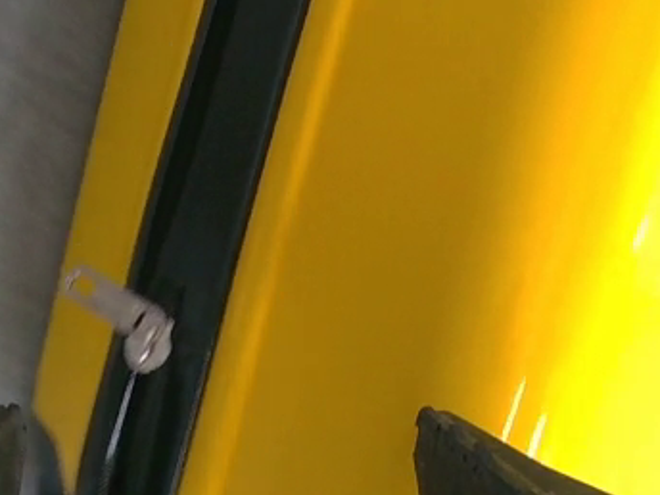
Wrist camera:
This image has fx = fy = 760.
distance from camera to point 482,204 - 166 mm.
point 348,469 range from camera - 173 mm.
farther item, point 513,10 vs point 215,192 - Point 215,192.
measured depth of point 603,104 - 162 mm.
point 27,300 z distance from camera - 309 mm.
point 146,359 distance from viewpoint - 219 mm.
estimated 3D distance, point 348,469 to point 27,300 - 193 mm.
